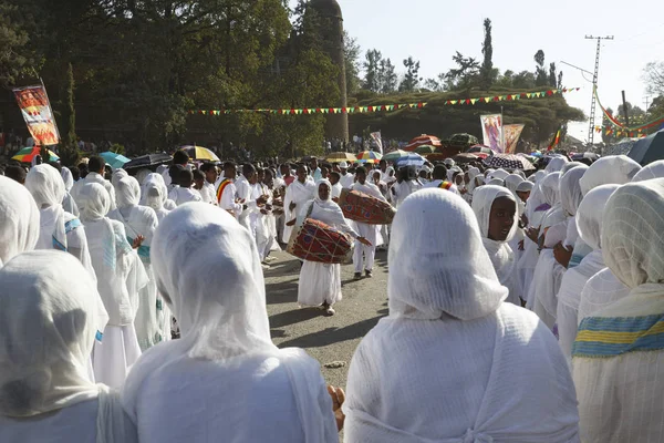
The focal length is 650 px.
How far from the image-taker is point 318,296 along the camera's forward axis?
7895 millimetres

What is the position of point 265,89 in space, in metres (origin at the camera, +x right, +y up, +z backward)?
(-2.55, 5.03, -24.89)

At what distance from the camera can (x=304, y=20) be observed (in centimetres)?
3328

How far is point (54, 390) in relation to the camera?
161 centimetres

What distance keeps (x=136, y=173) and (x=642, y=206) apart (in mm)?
11145

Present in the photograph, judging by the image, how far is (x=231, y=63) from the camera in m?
23.7

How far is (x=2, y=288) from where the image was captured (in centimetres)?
159

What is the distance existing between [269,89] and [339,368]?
791 inches

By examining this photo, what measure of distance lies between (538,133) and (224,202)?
4630 cm

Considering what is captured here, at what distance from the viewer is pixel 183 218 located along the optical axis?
5.86 feet

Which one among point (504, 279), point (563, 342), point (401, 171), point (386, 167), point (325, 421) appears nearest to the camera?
point (325, 421)

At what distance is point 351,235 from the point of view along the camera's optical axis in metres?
7.90

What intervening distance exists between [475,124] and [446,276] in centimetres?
4772

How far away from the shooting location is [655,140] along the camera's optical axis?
7875 mm

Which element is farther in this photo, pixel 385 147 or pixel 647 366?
pixel 385 147

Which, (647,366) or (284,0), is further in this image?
(284,0)

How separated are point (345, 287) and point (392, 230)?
7.53 metres

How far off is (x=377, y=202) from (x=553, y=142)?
797 inches

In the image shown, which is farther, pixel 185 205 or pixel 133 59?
pixel 133 59

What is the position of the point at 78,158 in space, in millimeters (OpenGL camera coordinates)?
(-7387, 1819, -19016)

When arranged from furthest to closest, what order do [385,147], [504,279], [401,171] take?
[385,147], [401,171], [504,279]

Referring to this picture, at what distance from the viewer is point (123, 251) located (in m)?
5.05

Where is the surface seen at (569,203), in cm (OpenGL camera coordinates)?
(169, 13, -467)
